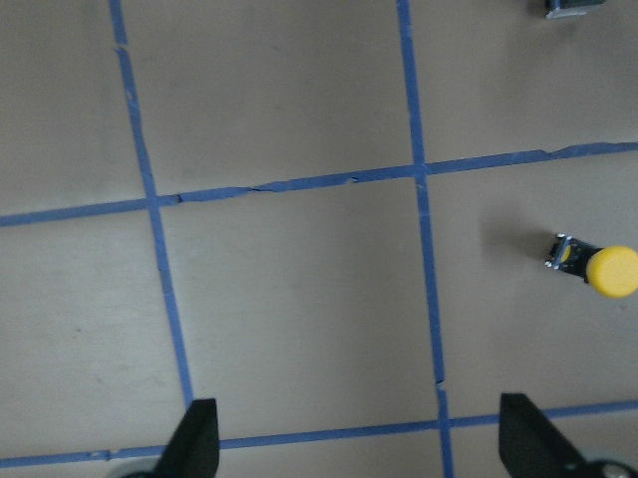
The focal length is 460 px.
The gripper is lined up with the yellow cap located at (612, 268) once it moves 195 millimeters to the right and 18 millimeters up.
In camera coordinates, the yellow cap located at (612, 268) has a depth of 329 millimeters.
